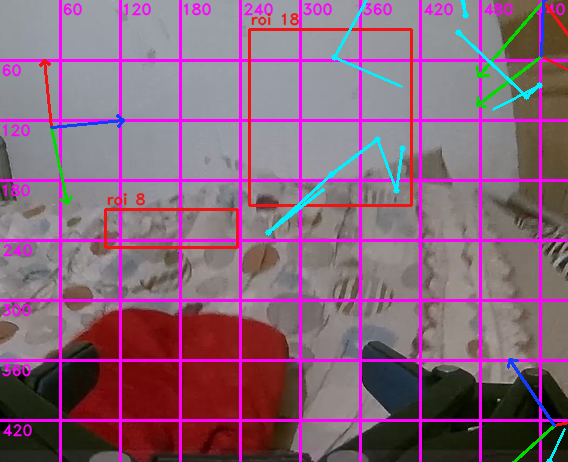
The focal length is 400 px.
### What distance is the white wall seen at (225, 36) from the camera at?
About 1.42 meters from the camera.

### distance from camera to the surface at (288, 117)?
1.47 meters from the camera.

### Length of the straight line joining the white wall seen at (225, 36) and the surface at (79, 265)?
They're about 1.13 meters apart.

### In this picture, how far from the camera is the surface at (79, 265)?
Looks like 0.65 meters.

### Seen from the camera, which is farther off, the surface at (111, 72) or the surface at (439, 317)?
The surface at (111, 72), by depth.

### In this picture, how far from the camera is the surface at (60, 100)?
The surface at (60, 100) sits about 1.57 meters away.

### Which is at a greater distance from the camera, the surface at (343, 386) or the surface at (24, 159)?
That's the surface at (24, 159).

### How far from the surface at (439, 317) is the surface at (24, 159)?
Around 1.95 meters, point to point.

